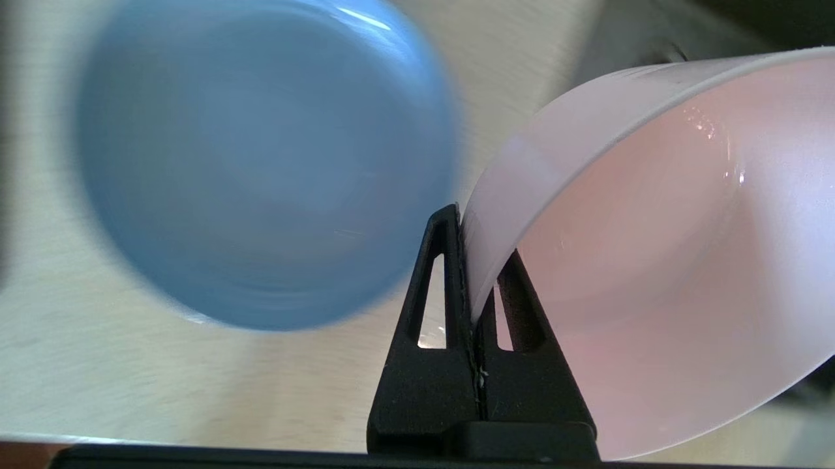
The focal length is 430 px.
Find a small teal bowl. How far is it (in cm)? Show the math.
Position in the image: (268, 131)
Edges: (79, 165), (458, 165)
Size in pixels = 458 - 79 = 379 px
Actual size ≈ 21.6 cm
Distance = focal length · actual size / size in pixels = 430 · 21.6 / 379 = 24.5 cm
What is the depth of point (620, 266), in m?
0.18
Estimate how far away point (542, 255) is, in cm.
16.7
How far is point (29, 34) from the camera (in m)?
0.21
